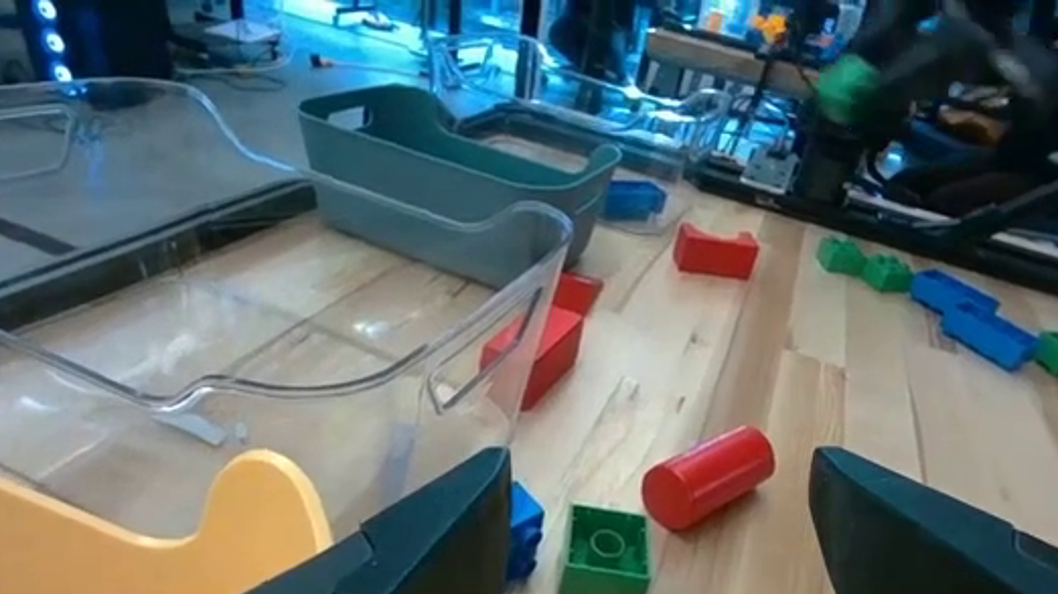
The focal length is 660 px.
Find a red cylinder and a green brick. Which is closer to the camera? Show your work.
Red cylinder: pixel (708, 473), depth ≈ 28.2 cm
Green brick: pixel (607, 556), depth ≈ 24.1 cm
Compare the depths: 24.1 < 28.2
Answer: green brick
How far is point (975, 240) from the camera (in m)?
0.67
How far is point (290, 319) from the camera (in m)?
0.36
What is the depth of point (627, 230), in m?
0.57
